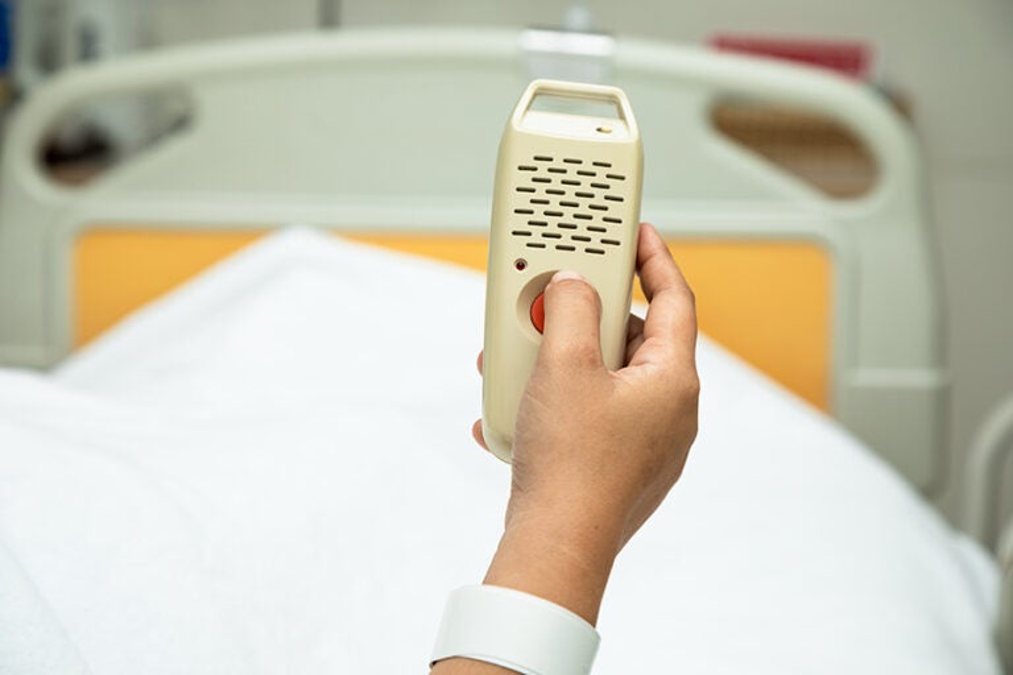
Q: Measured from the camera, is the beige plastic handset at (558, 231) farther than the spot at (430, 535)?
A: no
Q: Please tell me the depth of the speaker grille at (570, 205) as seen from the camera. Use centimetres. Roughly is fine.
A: 79
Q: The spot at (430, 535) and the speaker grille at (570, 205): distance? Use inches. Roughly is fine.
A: 14
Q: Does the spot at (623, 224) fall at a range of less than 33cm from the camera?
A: no
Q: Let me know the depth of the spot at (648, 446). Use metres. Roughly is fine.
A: 0.75
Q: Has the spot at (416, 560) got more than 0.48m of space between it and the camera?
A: yes
